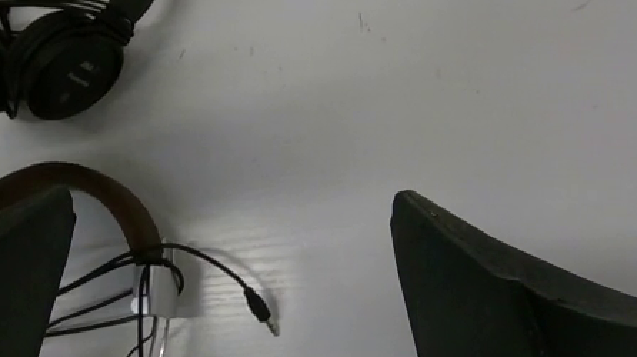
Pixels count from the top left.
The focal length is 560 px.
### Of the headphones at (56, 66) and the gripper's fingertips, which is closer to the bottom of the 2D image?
The gripper's fingertips are nearer the bottom of the 2D image than the headphones at (56, 66).

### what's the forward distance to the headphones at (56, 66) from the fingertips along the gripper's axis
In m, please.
Around 0.149 m forward.

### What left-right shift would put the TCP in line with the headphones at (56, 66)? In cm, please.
10.5 cm to the left, roughly.

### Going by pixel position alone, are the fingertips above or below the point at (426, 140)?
The fingertips appear below the point at (426, 140) in the image.

